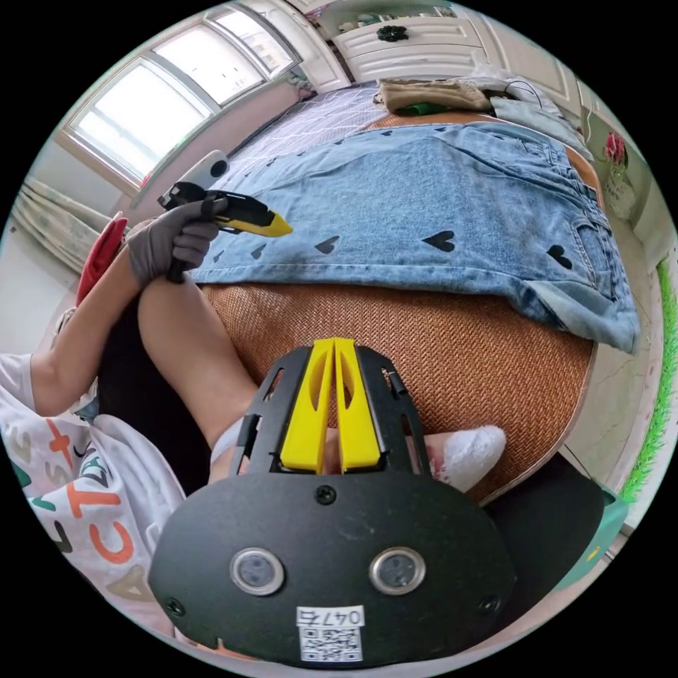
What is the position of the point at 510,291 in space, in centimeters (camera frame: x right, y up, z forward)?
(16.6, 5.4, 15.2)

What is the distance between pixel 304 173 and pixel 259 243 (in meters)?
0.25

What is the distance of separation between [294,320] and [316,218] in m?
0.20

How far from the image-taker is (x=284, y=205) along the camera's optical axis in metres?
0.37

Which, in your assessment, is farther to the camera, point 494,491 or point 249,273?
point 249,273

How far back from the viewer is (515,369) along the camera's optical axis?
15.0cm

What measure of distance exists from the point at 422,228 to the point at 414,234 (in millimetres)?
14

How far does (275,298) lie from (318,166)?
0.40 meters

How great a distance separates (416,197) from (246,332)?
0.33 meters

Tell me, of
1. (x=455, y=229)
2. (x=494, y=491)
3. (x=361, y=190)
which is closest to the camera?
(x=494, y=491)

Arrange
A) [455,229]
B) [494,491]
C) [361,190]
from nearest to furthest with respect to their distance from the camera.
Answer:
1. [494,491]
2. [455,229]
3. [361,190]

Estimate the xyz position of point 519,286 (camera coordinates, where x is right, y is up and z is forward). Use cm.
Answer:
(17.8, 6.0, 14.9)

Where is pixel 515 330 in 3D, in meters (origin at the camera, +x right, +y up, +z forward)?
(0.177, 0.016, 0.160)

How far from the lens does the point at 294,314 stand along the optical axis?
0.27 m

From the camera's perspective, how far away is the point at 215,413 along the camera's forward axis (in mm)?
203

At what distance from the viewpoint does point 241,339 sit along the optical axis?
11.76 inches

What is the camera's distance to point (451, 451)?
11.8 centimetres

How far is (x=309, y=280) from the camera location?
274mm

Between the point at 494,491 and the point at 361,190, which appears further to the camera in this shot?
the point at 361,190

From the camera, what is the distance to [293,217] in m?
0.34

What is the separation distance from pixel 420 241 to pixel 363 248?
77mm

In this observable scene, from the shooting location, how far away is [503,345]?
16.2 centimetres
